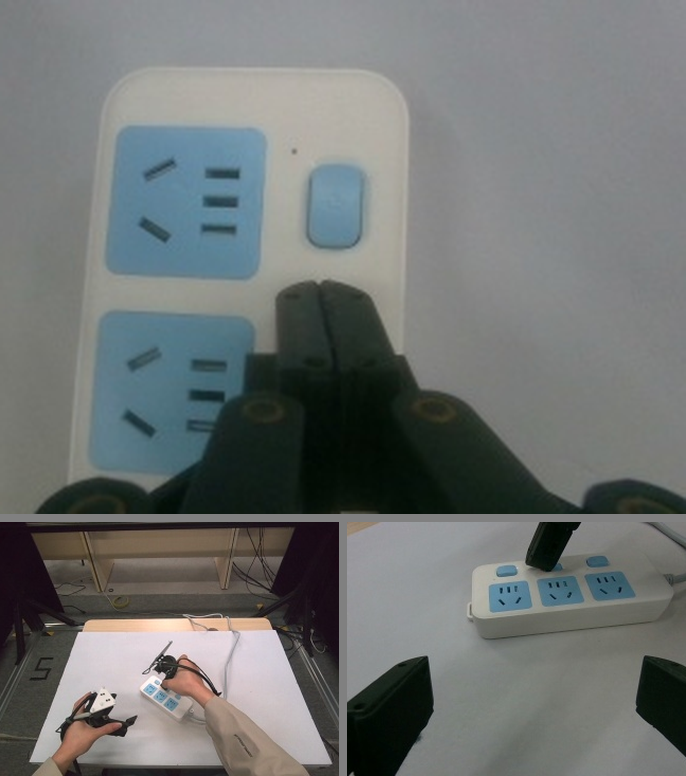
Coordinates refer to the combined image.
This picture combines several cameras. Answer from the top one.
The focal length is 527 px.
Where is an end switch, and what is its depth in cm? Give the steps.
Location: (337, 206)
Opposite edges: (335, 165), (335, 247)
Span in pixels = 247 - 165 = 82 px
Actual span ≈ 1.8 cm
Distance from the camera = focal length × actual span / span in pixels = 527 × 1.8 / 82 = 11.6 cm
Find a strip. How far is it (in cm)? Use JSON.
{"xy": [245, 102], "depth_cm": 11.7}
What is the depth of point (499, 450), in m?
0.06
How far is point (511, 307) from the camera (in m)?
0.14
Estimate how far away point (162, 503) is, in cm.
6.1
